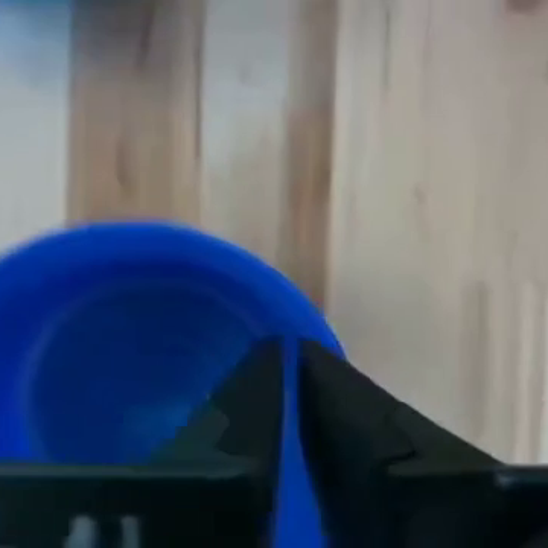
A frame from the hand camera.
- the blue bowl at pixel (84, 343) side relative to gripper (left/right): Left.
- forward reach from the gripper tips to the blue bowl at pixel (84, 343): 3.8 cm.
